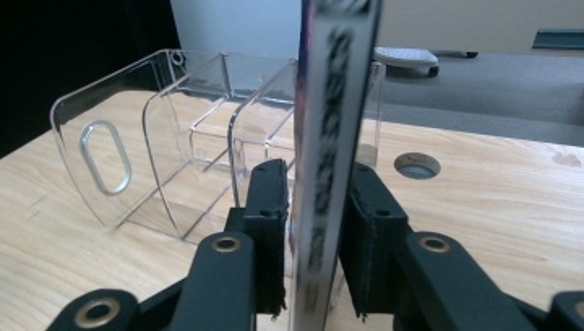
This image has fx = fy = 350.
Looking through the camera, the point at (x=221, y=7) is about 162.7cm away.
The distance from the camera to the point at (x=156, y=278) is 30.8cm.
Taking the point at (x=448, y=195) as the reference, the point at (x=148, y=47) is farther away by 126.9cm.
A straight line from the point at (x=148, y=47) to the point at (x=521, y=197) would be 167.0cm long.
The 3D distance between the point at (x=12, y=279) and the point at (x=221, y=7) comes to 155.8cm.
